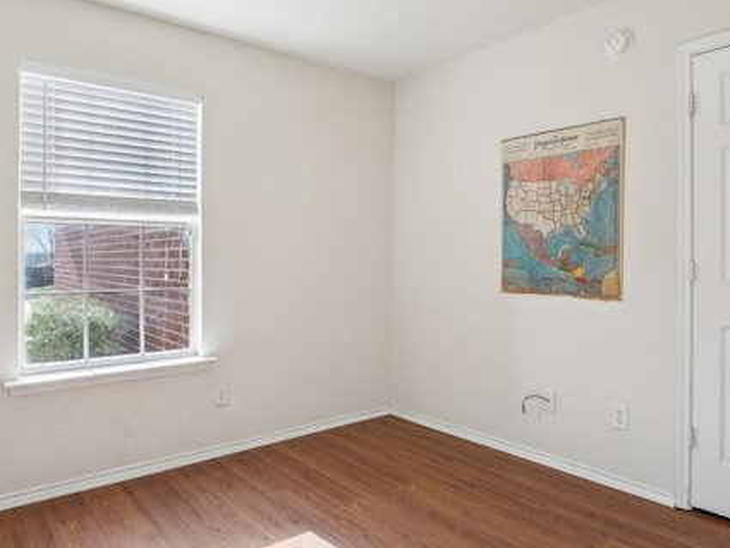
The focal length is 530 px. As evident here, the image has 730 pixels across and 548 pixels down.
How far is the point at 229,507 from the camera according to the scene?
2.61 m

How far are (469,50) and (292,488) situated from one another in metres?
2.94

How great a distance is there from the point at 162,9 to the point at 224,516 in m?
2.68

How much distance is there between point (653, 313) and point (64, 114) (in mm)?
3201

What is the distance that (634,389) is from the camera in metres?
2.83

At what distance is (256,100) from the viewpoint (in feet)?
11.2

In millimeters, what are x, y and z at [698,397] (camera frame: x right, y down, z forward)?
(1586, 588, 2598)

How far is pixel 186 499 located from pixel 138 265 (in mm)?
1301

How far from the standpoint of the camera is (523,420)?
3.32 metres

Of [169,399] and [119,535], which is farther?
[169,399]

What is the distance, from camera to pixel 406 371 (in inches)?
162

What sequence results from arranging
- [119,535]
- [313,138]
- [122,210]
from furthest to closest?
[313,138], [122,210], [119,535]

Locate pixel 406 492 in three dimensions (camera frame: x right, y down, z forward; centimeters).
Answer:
(21, 115, 281)

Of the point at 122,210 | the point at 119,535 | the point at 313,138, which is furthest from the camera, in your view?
the point at 313,138

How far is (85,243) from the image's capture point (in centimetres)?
280

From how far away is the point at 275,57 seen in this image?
3.49 meters

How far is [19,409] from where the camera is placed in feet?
8.39

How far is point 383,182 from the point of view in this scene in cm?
415

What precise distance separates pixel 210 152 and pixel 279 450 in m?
1.94

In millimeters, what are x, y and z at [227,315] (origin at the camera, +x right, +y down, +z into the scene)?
(-873, 259, 3315)

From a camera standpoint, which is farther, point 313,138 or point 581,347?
point 313,138

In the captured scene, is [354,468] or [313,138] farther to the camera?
[313,138]

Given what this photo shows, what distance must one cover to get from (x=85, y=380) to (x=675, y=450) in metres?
3.00
